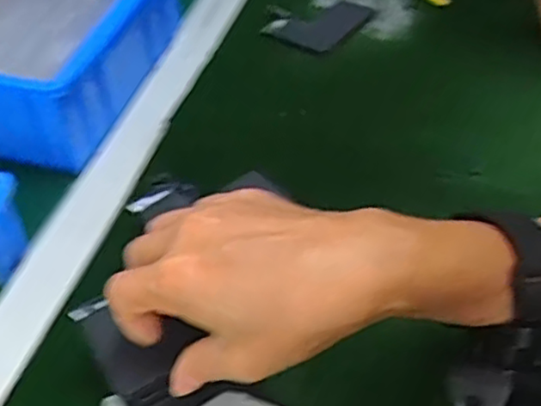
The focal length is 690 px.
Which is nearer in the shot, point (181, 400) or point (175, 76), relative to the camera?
point (181, 400)

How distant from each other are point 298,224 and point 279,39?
33.5cm

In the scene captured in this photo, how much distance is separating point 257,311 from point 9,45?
11.89 inches

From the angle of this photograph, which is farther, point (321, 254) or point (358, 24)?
point (358, 24)

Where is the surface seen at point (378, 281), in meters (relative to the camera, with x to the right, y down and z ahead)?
(0.042, 0.031, 0.275)

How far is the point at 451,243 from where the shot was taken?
0.971ft

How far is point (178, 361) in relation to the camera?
31.9 cm

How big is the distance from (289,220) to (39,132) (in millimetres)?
242

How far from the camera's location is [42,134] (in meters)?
0.461

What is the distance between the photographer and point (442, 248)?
11.51 inches

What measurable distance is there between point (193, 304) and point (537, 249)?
151 mm

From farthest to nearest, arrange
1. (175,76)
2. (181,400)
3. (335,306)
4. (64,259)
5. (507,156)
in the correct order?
1. (175,76)
2. (507,156)
3. (64,259)
4. (181,400)
5. (335,306)

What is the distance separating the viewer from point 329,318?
0.903 feet

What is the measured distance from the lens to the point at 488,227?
31.4 centimetres

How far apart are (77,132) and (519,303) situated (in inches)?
12.17

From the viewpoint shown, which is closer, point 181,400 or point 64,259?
point 181,400

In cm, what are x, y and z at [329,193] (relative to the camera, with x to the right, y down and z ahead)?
(4.2, -0.6, 49.9)

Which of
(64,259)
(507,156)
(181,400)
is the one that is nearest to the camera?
(181,400)

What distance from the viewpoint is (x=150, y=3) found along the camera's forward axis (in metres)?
0.534

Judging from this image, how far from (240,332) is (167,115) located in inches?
10.80

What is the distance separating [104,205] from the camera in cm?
46.1

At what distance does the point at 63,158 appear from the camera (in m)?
0.473

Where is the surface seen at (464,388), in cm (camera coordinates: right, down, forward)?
(8.2, 7.9, 29.7)
